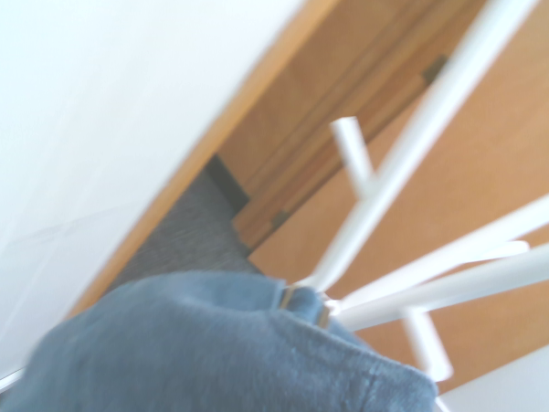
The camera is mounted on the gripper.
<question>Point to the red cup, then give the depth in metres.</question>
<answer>This photo doesn't show any red cup.</answer>
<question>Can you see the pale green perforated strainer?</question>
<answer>No.</answer>
<question>From the camera, how far is pixel column 189, row 151?</question>
<answer>0.90 metres.</answer>
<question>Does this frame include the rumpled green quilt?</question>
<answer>No.</answer>
<question>Where in the image do you see a stand, and how far from the camera (in metres)?</question>
<answer>column 400, row 159, 0.42 metres</answer>
